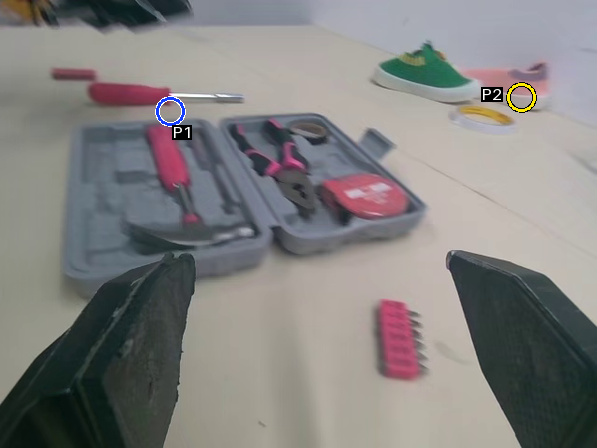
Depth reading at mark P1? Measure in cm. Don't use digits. forty-two centimetres
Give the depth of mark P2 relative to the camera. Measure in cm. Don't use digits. sixty-one centimetres
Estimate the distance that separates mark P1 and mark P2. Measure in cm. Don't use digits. fifty-six centimetres
